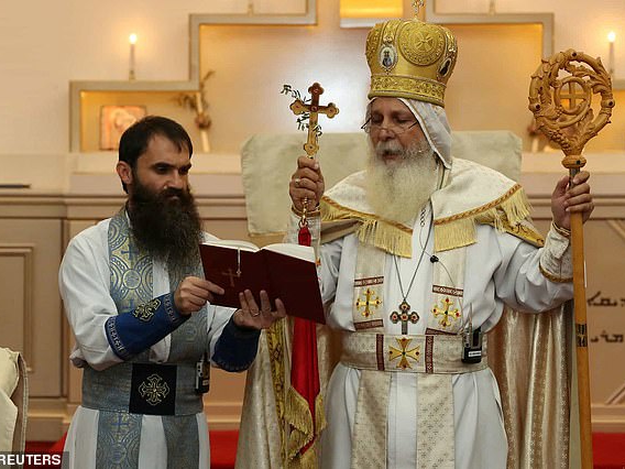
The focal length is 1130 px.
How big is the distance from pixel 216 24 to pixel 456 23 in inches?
62.3

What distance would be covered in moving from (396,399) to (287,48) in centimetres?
436

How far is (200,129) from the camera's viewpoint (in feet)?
25.1

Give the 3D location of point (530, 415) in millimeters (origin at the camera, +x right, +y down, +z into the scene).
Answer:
(788, 653, 4074)

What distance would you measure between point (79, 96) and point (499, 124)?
2.81 meters

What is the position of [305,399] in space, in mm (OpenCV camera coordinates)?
(-24, 552, 3781)

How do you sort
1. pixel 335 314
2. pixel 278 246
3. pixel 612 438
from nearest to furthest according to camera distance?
pixel 278 246 → pixel 335 314 → pixel 612 438

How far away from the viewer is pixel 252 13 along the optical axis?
752 cm

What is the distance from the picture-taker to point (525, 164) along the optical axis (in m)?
7.11

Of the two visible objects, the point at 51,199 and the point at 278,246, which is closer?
the point at 278,246

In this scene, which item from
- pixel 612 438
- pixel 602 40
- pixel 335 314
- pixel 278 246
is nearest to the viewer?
pixel 278 246

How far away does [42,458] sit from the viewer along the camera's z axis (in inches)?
127

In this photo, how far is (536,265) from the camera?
3779 mm

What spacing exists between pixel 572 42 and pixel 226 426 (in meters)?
3.46

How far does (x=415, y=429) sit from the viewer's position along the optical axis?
3.74 m

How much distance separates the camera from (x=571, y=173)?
3641 mm

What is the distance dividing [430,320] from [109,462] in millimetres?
1145

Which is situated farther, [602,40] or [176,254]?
[602,40]

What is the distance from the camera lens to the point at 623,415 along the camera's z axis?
6.61m

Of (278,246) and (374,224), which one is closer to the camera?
(278,246)

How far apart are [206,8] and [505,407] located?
172 inches

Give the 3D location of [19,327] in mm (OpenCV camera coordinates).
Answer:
(-1807, 573, 6928)

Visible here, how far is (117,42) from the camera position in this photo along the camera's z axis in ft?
25.1
